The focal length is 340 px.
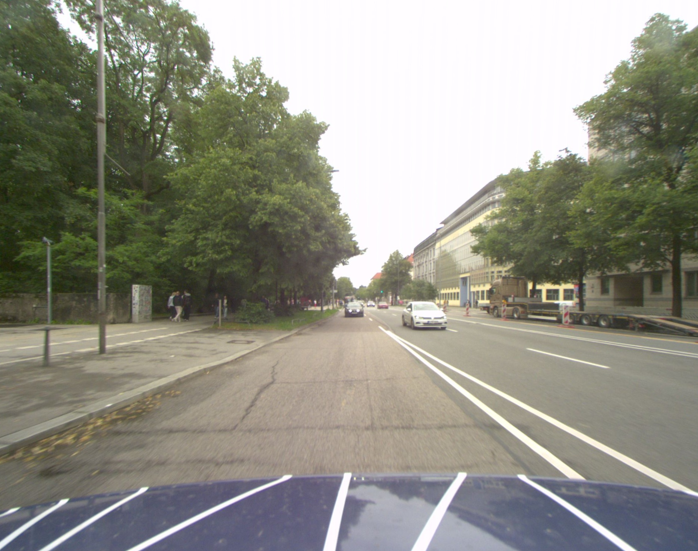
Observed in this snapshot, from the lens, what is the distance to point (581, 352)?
954cm

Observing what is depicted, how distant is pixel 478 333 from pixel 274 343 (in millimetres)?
8809

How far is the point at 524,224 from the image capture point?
113ft

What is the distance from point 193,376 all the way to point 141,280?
18320mm

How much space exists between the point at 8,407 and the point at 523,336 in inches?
585

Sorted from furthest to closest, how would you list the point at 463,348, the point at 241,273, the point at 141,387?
the point at 241,273 > the point at 463,348 > the point at 141,387

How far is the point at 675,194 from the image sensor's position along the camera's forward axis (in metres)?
16.1

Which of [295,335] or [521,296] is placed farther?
[521,296]

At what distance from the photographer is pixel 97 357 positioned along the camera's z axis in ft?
27.5

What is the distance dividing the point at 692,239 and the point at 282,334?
2590cm

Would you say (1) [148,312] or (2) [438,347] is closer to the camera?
(2) [438,347]

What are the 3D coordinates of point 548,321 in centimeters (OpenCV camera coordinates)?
(1394, 322, 2351)

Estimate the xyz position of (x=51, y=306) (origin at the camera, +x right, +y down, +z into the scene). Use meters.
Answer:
(-14.18, 1.49, 16.04)

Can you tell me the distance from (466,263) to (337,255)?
205ft

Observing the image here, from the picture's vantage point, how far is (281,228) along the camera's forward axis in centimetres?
1614

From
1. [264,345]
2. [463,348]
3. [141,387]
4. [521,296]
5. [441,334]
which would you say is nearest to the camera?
[141,387]

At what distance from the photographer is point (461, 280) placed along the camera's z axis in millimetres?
79478

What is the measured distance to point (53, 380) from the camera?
6.46 metres

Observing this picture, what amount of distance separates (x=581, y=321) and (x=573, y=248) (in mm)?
6891

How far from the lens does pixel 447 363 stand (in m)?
8.30

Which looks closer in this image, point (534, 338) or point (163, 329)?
point (534, 338)

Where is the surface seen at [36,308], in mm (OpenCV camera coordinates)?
(-15053, 1590, 16245)

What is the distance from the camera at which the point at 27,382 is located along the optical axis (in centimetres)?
631
